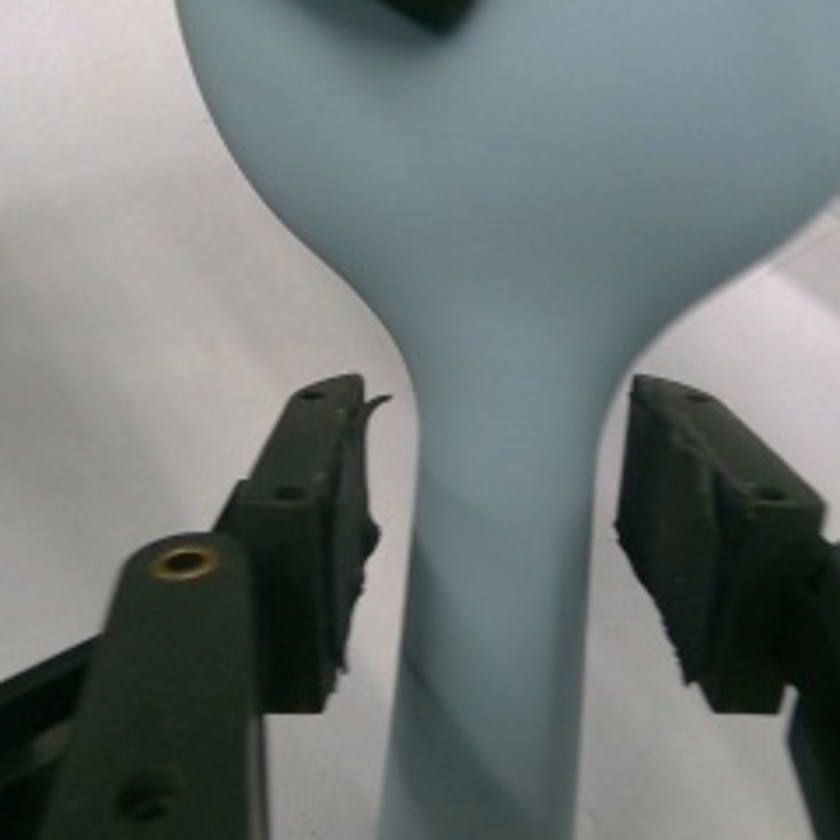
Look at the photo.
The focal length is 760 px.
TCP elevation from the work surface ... 0.073 meters
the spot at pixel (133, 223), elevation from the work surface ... 0.000 meters
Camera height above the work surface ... 0.168 meters
